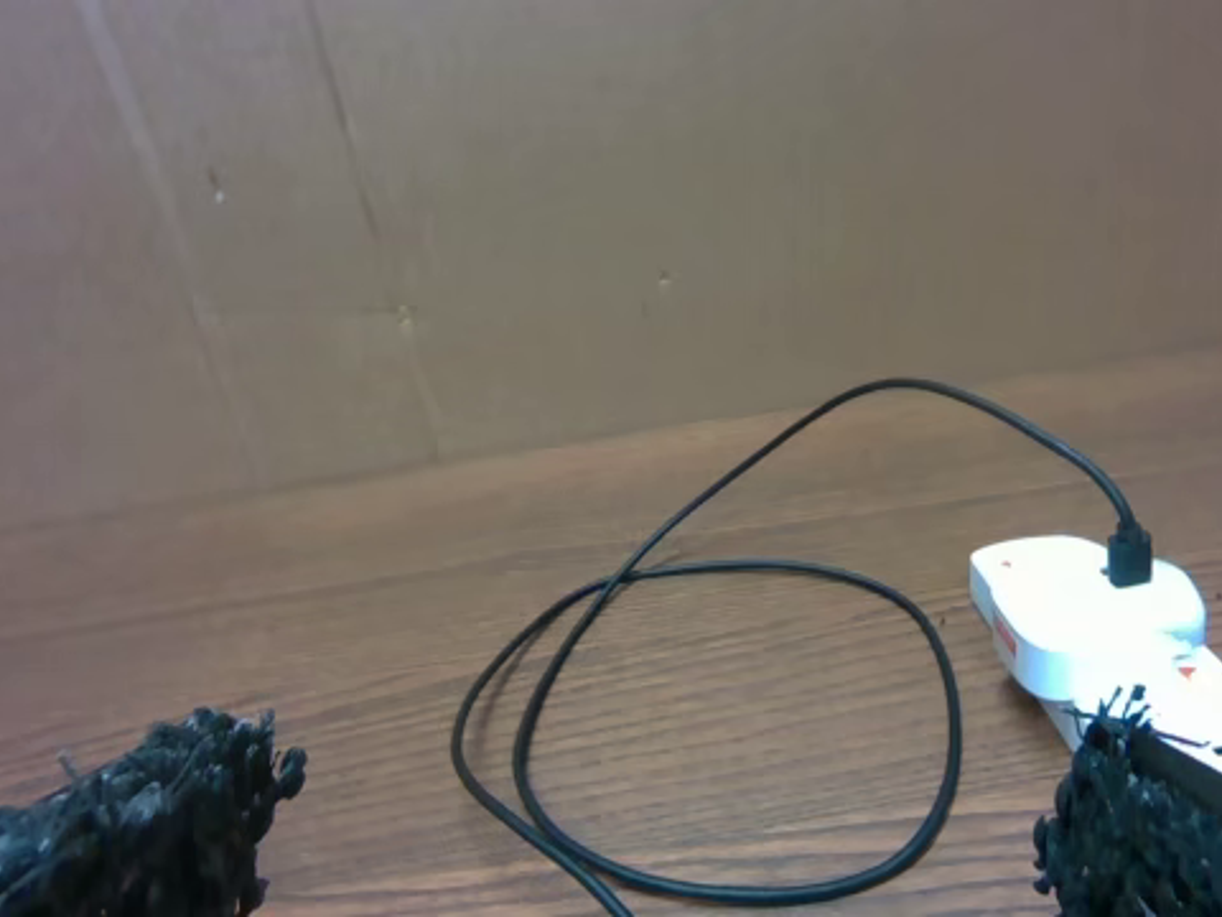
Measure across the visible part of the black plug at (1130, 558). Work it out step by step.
True size ~ 2.4 cm
Edges: (1130, 520), (1130, 584)
Apparent size = 584 - 520 = 64 px
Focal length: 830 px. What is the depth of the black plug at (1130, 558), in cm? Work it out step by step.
Distance = focal length * true size / apparent size = 830 * 2.4 / 64 = 31.1 cm
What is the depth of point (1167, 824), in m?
0.076
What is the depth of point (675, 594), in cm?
45.5
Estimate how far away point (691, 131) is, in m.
0.550
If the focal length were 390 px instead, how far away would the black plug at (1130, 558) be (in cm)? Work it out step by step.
Distance = focal length * true size / apparent size = 390 * 2.4 / 64 = 14.6 cm
